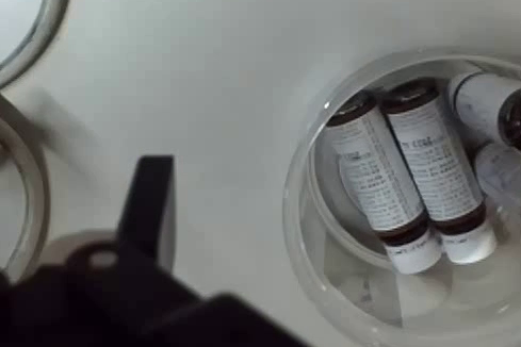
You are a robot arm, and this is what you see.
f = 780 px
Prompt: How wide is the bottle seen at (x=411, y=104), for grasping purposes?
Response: 2.3 centimetres

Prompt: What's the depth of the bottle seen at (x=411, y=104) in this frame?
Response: 32.0 centimetres

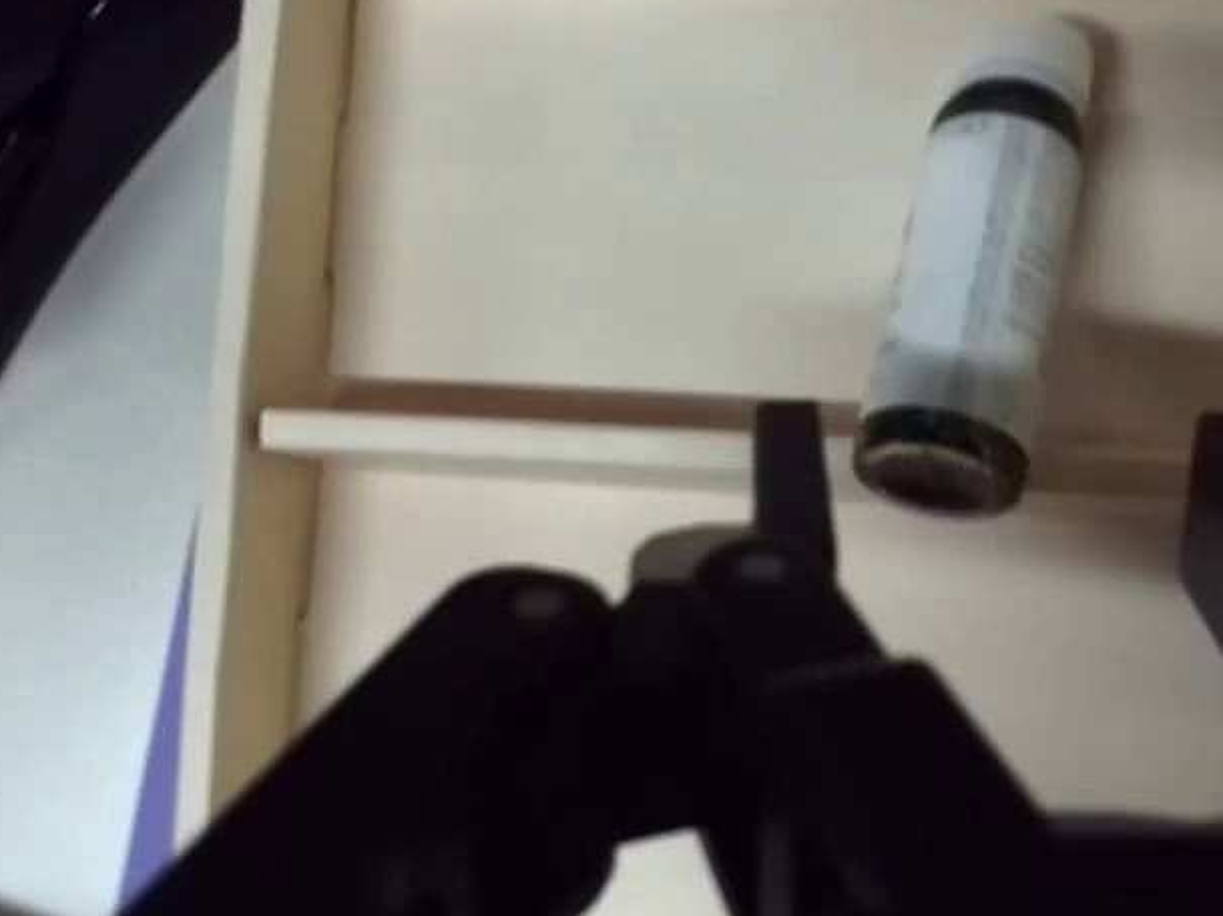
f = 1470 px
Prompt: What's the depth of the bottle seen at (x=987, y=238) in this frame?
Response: 21.7 centimetres

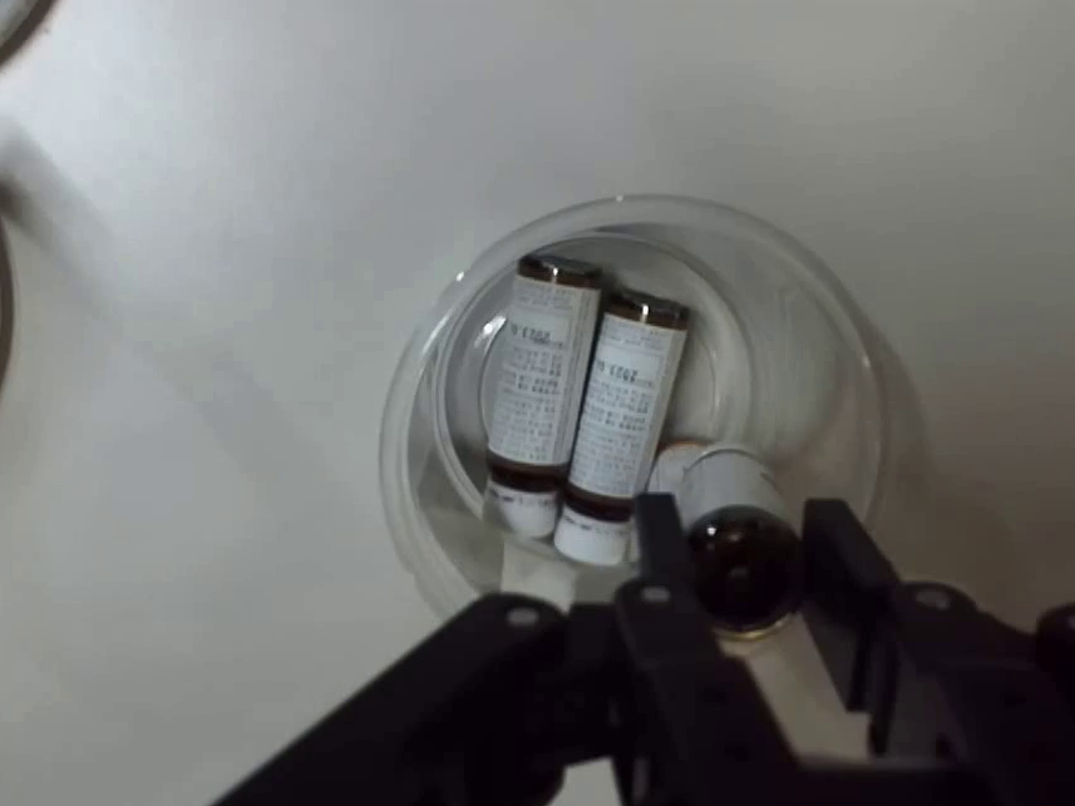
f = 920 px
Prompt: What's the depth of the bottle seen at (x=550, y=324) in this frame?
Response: 25.0 centimetres

